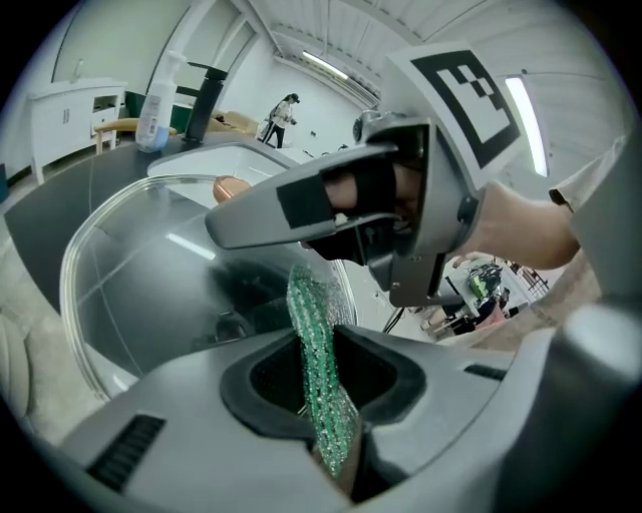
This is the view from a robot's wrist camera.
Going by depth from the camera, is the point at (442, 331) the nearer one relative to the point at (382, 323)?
No

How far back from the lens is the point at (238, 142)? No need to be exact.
Maybe 0.4 metres.

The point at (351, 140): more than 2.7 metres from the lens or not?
Yes

